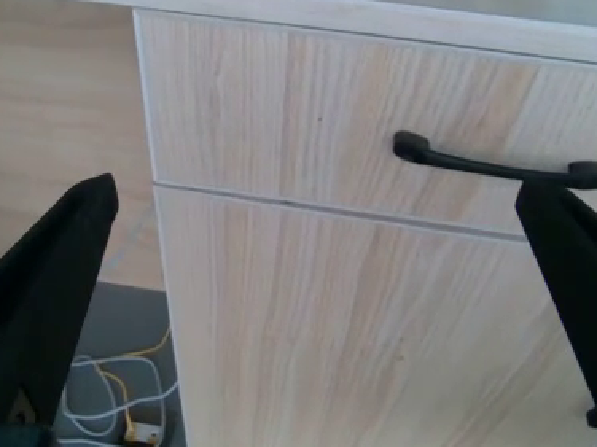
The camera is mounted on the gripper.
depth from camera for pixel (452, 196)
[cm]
~35.3 cm
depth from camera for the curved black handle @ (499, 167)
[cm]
~31.4 cm
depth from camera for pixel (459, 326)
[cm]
~45.0 cm
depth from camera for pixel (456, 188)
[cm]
~34.6 cm
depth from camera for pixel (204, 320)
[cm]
~49.6 cm
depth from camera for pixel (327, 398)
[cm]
~56.9 cm
